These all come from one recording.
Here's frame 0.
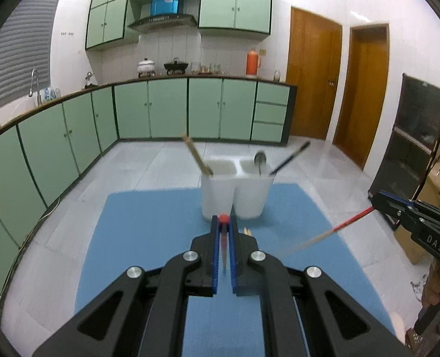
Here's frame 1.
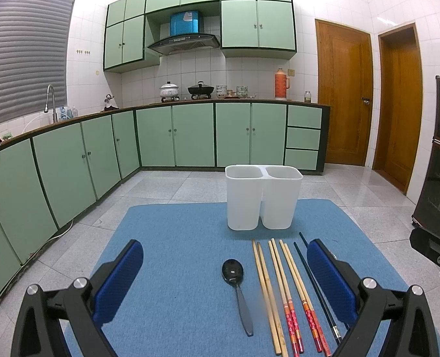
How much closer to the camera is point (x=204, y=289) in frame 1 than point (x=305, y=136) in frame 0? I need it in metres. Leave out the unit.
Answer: 2.320
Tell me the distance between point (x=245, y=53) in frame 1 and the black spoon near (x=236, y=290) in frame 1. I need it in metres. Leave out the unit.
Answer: 2.371
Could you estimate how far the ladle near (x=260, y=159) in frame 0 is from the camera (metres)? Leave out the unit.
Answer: 0.384
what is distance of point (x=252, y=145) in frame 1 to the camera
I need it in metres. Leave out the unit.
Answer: 2.037
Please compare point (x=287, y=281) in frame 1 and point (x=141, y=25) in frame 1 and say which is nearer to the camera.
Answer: point (x=287, y=281) in frame 1
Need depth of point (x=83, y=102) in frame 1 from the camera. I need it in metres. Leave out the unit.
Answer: 1.778
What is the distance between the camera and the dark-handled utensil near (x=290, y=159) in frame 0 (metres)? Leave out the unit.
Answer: 0.316
